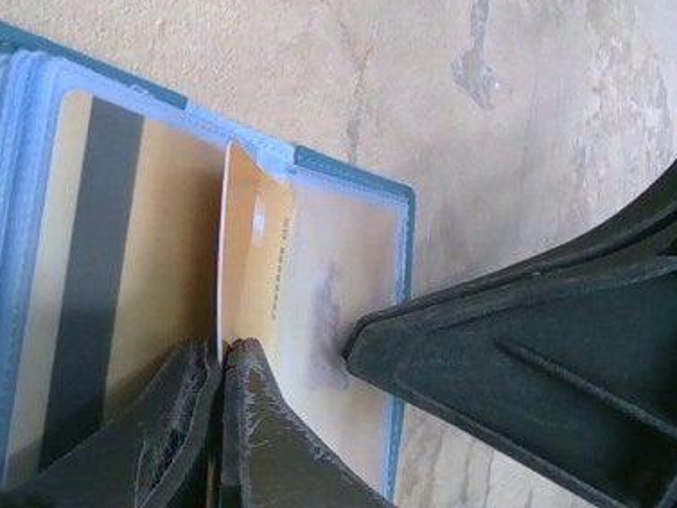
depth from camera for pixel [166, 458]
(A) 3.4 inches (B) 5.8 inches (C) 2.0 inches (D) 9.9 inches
A
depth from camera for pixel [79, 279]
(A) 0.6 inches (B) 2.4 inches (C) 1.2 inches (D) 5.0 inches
D
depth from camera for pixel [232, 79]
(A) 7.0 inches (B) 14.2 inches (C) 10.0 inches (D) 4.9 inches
A
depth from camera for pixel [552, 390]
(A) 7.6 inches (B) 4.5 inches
A
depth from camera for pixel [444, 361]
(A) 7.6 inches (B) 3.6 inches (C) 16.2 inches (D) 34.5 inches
A
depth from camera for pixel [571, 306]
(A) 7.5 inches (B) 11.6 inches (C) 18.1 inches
A
